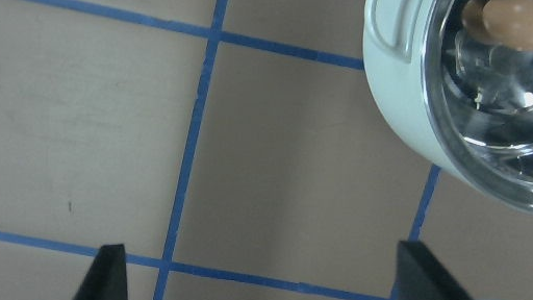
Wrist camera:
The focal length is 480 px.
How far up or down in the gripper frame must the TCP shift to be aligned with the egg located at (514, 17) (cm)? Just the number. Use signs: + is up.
8.6
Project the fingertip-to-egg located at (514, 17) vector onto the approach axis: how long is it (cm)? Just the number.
22.0
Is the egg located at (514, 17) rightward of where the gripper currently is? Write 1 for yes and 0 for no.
1
